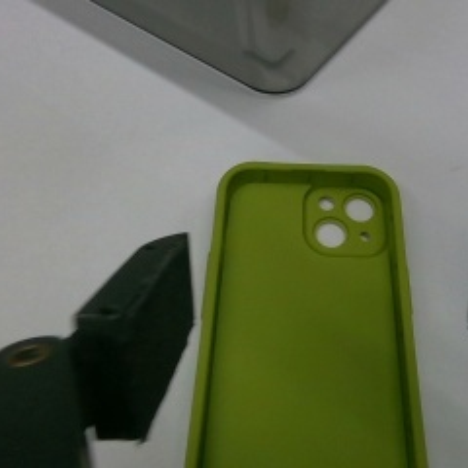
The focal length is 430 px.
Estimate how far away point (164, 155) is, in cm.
19.8
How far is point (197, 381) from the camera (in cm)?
14.5
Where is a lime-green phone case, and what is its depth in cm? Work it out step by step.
Pixel: (307, 398)
Endpoints: (203, 315), (410, 315)
Size in the image = 410 - 203 = 207 px
True size ≈ 7.7 cm
Distance from the camera = focal length × true size / size in the image = 430 × 7.7 / 207 = 16.0 cm
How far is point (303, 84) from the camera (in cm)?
22.0
